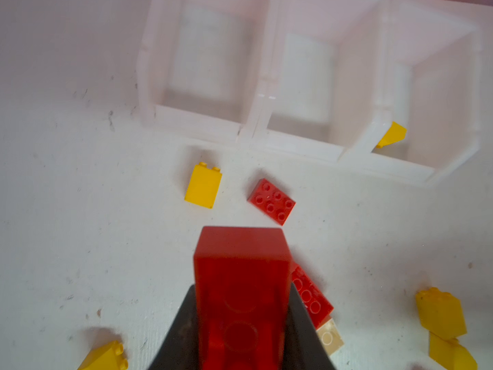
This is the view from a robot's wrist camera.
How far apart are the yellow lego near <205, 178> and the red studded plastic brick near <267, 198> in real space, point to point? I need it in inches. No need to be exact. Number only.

3

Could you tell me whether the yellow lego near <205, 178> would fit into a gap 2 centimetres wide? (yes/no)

No.

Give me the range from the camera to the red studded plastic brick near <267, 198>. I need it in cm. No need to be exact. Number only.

27

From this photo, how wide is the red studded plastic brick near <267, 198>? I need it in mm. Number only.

31

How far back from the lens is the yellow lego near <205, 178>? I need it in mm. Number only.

250

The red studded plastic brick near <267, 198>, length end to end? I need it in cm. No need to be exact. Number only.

5

